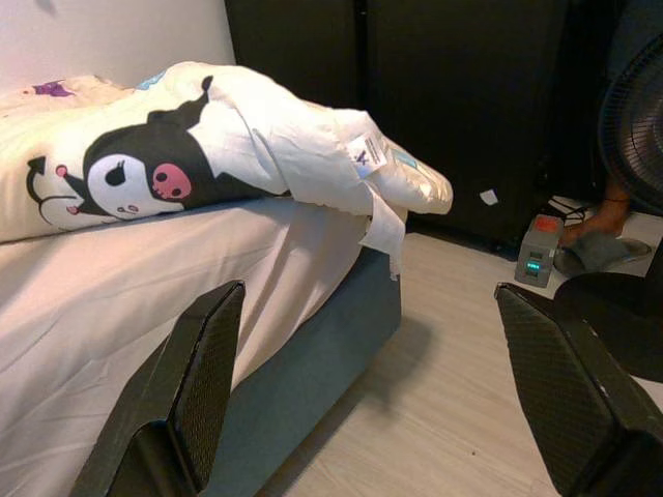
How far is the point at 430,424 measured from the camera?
2.498 feet

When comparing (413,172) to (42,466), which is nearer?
(42,466)

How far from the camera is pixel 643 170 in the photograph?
2.356 feet

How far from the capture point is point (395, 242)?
0.46 meters

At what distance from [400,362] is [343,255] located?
410 mm

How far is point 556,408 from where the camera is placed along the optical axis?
81 millimetres

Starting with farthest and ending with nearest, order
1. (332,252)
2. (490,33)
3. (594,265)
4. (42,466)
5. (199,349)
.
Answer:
1. (594,265)
2. (490,33)
3. (332,252)
4. (42,466)
5. (199,349)

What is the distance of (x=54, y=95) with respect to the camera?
905mm

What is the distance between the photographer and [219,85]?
1.519 feet

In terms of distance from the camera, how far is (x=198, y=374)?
75 millimetres

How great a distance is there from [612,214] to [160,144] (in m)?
1.19

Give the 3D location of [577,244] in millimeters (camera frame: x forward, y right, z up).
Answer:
(1103, 650, -3)

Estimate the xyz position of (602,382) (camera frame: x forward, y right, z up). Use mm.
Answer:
(71, 46, -24)

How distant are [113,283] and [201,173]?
0.440 feet

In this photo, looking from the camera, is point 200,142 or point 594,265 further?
point 594,265

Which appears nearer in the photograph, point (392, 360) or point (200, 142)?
point (200, 142)

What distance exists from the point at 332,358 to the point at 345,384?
0.10 meters

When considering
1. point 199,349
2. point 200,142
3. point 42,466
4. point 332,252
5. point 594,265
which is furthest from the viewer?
point 594,265

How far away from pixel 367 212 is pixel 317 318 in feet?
0.56

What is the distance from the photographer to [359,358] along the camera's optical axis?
2.357ft

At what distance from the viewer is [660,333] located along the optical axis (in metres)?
0.85

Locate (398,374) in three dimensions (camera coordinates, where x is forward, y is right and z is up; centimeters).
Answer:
(86.2, 13.9, -26.8)

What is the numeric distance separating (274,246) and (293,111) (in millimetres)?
144
